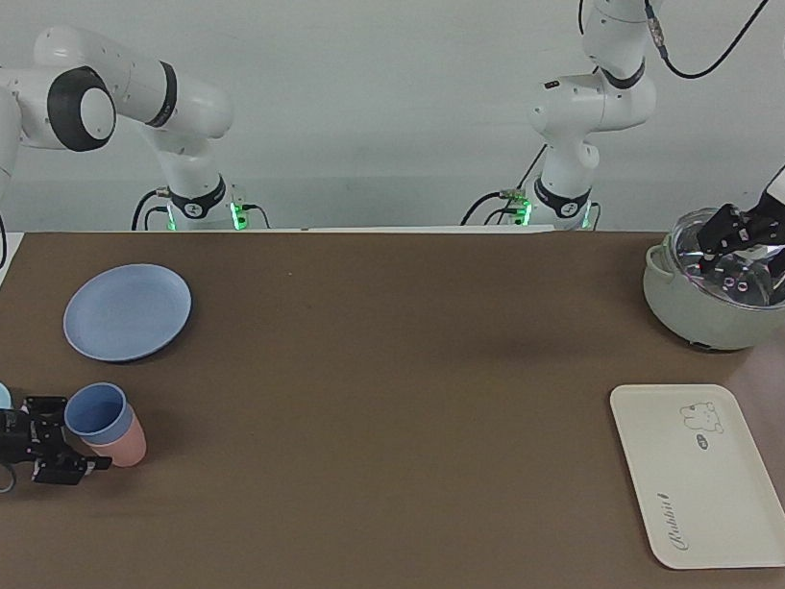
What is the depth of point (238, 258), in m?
1.203
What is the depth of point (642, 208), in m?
2.050
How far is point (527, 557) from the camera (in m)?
0.863
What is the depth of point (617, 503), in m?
0.909
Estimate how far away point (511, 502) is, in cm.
91.2
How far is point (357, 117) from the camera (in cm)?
171.9
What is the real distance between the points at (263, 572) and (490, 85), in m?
1.409
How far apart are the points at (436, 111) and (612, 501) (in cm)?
124.1
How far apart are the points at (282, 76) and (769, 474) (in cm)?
145.8
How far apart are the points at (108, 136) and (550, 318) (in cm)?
80.4
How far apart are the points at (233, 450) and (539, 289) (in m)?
0.654
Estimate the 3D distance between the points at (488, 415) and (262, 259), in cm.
55.4
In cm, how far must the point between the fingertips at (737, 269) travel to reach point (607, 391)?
32.5
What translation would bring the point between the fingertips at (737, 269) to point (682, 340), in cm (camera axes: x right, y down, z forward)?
9.3, 8.8, 32.3
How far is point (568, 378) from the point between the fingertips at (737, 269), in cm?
35.1
